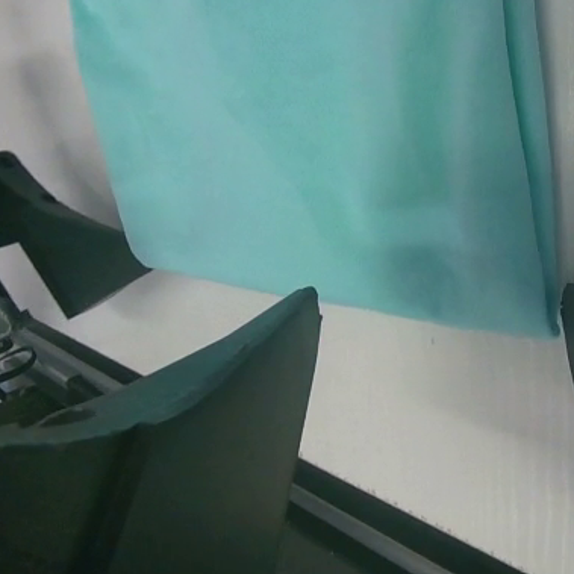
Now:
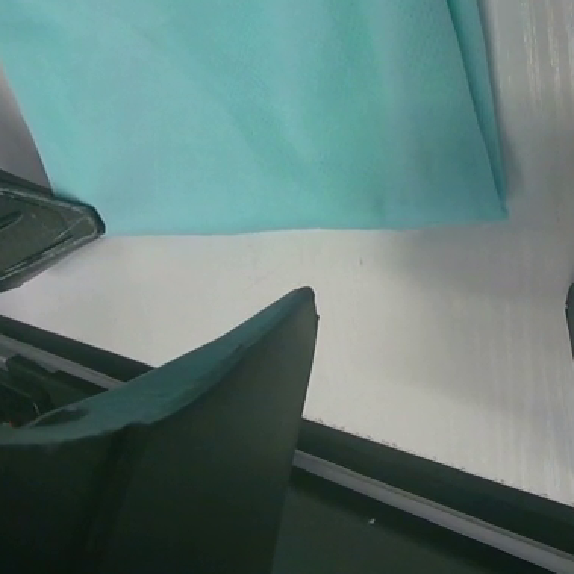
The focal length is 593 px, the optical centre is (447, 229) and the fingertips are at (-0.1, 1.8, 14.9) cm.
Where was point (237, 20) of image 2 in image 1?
[315, 104]
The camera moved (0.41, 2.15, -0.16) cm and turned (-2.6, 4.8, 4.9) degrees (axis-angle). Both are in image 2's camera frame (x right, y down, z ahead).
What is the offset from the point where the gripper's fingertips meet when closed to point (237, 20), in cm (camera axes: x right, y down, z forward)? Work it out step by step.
In image 1: (315, 104)
Lens distortion: small
Corrected for the turn = (315, 104) rotated by (2.6, -4.8, -4.9) degrees = (248, 87)
Parallax in y = 87 - 20 = 67 px
Pixels from centre = 87 - 229 = -142 px
Depth = (focal length * move down - pixels from centre * move ahead) / parallax = (593 * 2.15 - (-142) * (-0.16)) / 67 = (1274.95 - 22.72) / 67 = 1252.23 / 67 = 18.7 cm
Right of the camera = (x - centre x) * depth / focal length = (237 - 447) * 18.7 / 593 = -6.6 cm
Down from the camera = (y - centre y) * depth / focal length = (20 - 229) * 18.7 / 593 = -6.6 cm
Offset = (right, down, depth) - fingertips = (-6.6, -6.6, 18.7) - (-0.1, 1.8, 14.9) = (-6.5, -8.4, 3.8) cm
Between the fingers? no
